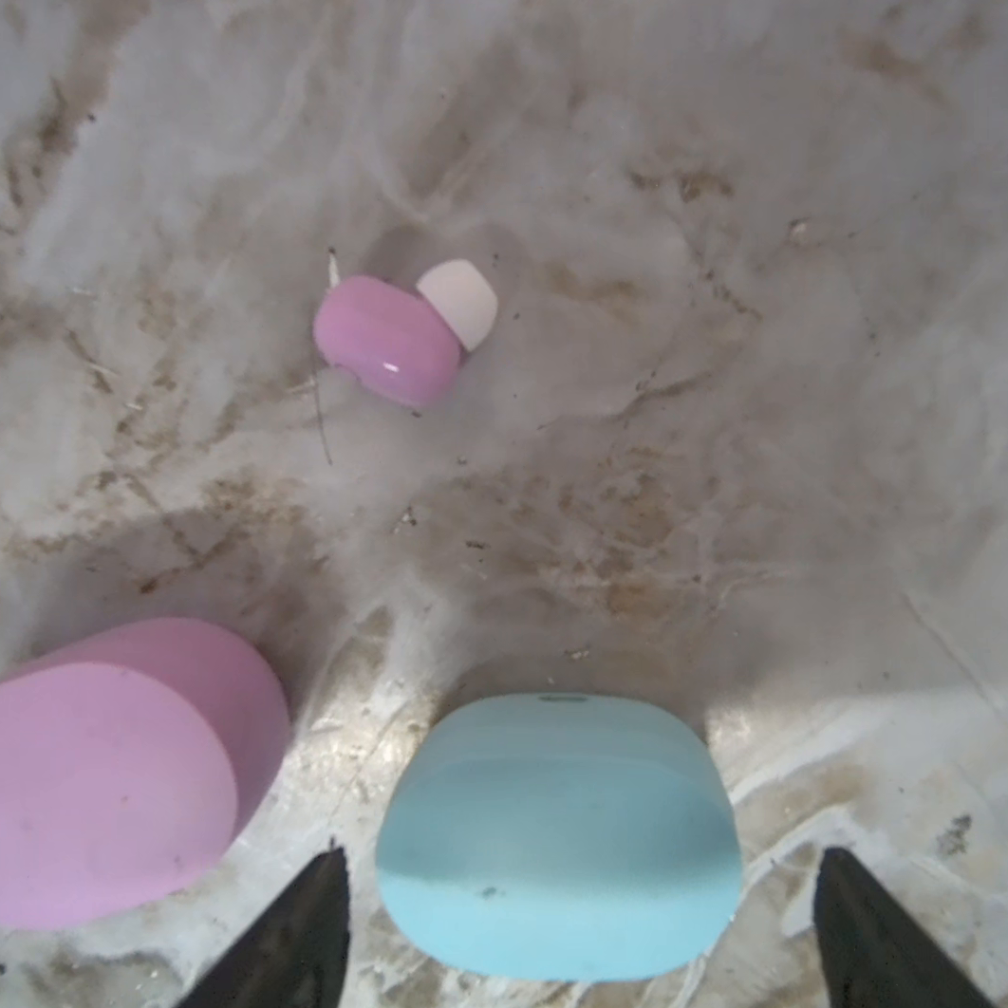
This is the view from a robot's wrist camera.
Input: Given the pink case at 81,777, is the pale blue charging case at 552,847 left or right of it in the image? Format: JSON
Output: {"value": "right"}
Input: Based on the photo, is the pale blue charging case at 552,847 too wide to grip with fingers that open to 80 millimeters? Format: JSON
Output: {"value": false}
